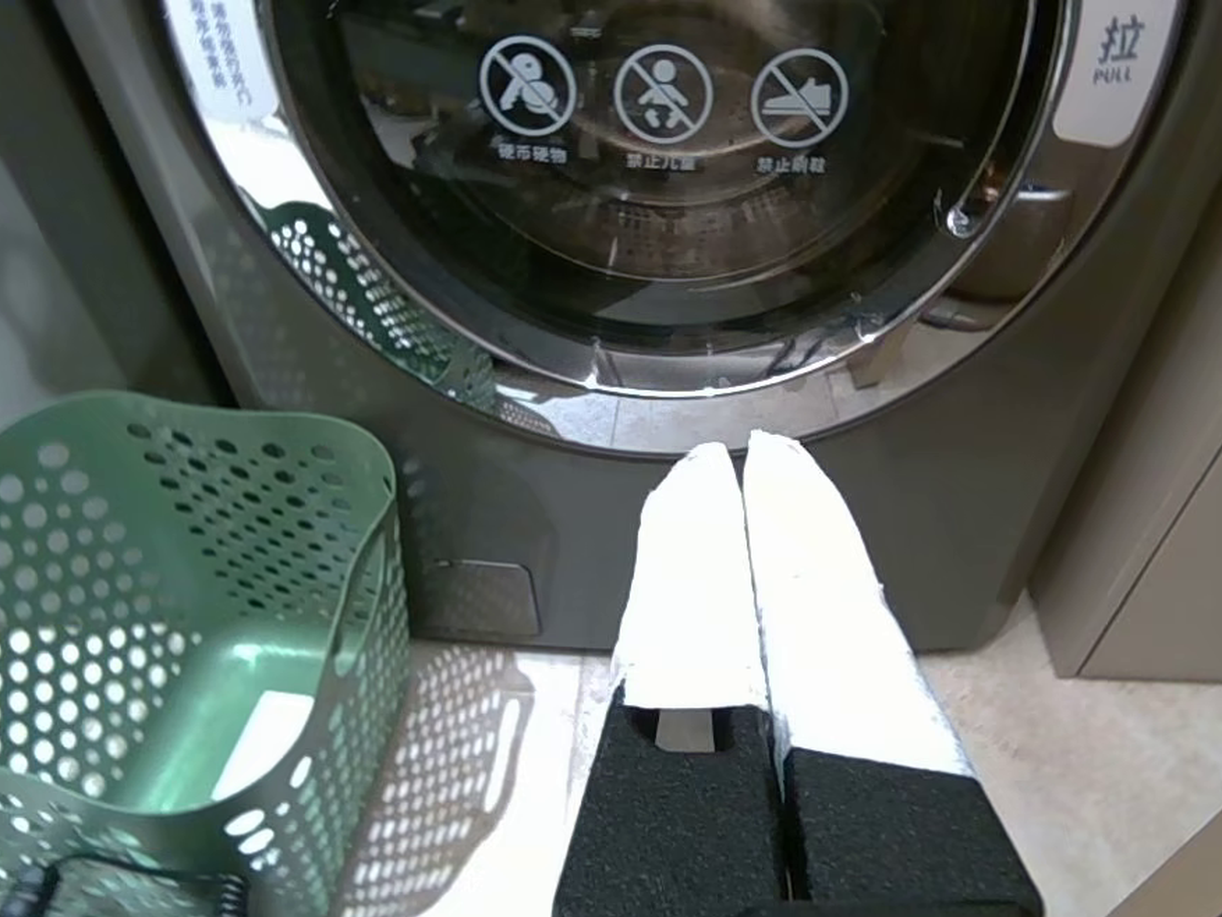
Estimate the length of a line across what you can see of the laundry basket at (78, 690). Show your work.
True size ≈ 33.5 cm
Endpoints: (59, 858), (114, 393)
Size in the image = √((114 - 59)² + (858 - 393)²) = 468 px
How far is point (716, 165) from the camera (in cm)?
51.4
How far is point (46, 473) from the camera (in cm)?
68.9
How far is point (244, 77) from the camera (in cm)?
48.0
